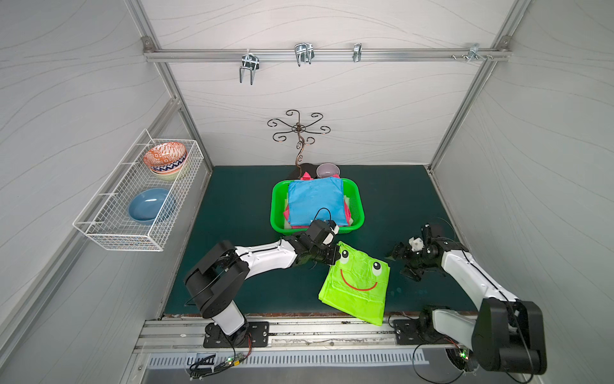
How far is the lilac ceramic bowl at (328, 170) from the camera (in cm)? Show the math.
Real size ≈ 12.1 cm
Edge pixels: (315, 170), (340, 170)
Apparent size = 340 - 315 = 25 px
Focal length ≈ 230 px
Depth = focal length × real size / apparent size = 230 × 12.1 / 25 = 111.3 cm
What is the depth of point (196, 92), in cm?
94.9
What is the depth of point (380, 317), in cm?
77.9
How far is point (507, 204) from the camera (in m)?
0.806
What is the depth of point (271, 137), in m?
0.873
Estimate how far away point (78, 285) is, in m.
0.561
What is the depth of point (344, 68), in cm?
87.8
